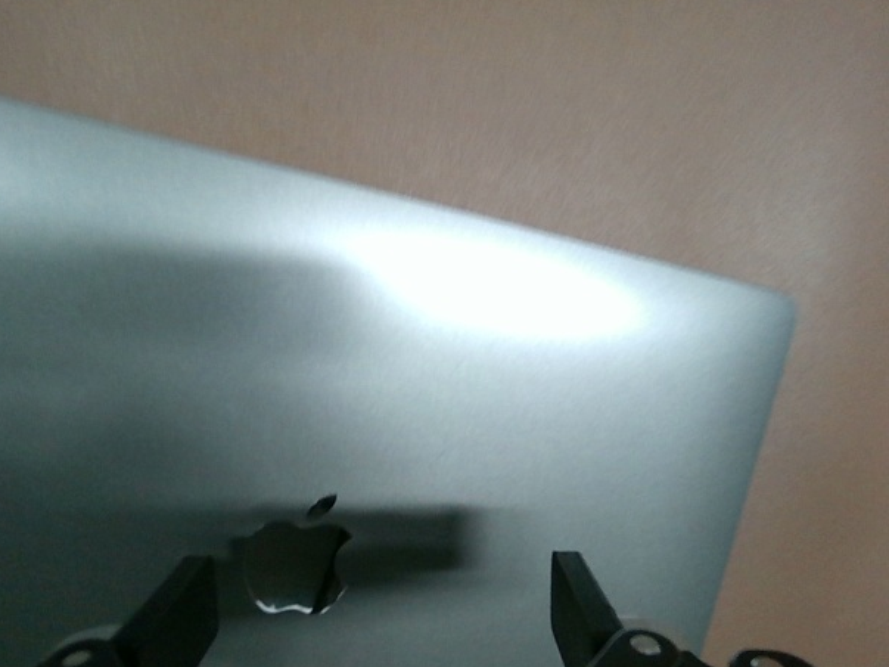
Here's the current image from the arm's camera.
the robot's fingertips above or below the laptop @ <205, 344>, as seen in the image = below
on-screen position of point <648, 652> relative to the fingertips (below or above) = below
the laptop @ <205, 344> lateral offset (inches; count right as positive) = -1.9
